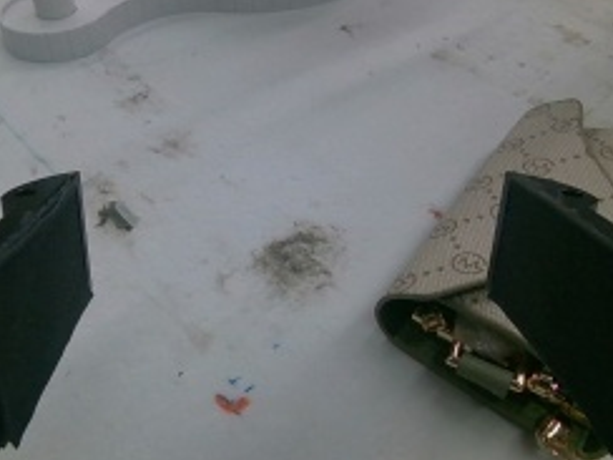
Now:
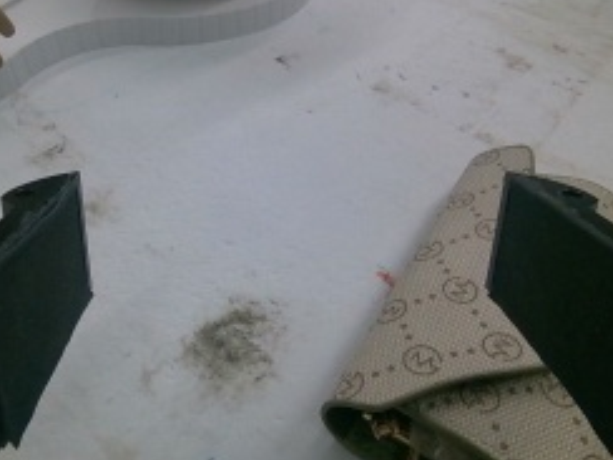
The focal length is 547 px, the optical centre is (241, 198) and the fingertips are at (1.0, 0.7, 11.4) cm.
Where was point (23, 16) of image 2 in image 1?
out of view
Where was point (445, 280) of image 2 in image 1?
[493, 204]
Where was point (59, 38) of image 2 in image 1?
[142, 2]
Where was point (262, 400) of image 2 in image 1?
[322, 304]
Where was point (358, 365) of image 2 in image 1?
[410, 268]
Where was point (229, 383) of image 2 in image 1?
[293, 289]
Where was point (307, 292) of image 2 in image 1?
[364, 222]
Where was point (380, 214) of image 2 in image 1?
[434, 162]
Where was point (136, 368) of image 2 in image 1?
[213, 272]
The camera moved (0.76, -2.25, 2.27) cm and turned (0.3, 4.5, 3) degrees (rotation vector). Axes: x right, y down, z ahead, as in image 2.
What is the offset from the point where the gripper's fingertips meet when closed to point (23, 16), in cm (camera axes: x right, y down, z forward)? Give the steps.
Match in image 1: out of view, so can't triangulate
Depth ≈ 27.6 cm
Right of the camera ≈ -11.1 cm
Down from the camera ≈ -9.3 cm
From the fingertips = (right, down, depth) - fingertips = (-11.1, -9.3, 27.6) - (1.0, 0.7, 11.4) = (-12.1, -10.0, 16.2) cm
Would closing now pinch that exact spot? no
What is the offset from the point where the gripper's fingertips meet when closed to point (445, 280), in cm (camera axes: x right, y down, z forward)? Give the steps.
Match in image 1: (493, 204)
Lens distortion: small
Corrected for the turn = (493, 204) rotated by (-0.3, -4.5, -3) degrees = (443, 195)
Parallax in y = 195 - 280 = -85 px
Pixels from centre = 195 - 198 = -3 px
Depth = (focal length · move down - pixels from centre · move ahead) / parallax = (547 · (-2.25) - (-3) · 2.27) / (-85) = (-1230.75 - (-6.81)) / (-85) = -1223.94 / (-85) = 14.4 cm
Right of the camera = (x - centre x) · depth / focal length = (445 - 241) · 14.4 / 547 = 5.4 cm
Down from the camera = (y - centre y) · depth / focal length = (280 - 198) · 14.4 / 547 = 2.2 cm
From the fingertips = (right, down, depth) - fingertips = (5.4, 2.2, 14.4) - (1.0, 0.7, 11.4) = (4.4, 1.5, 3.0) cm
Would closing now pinch that exact spot? no
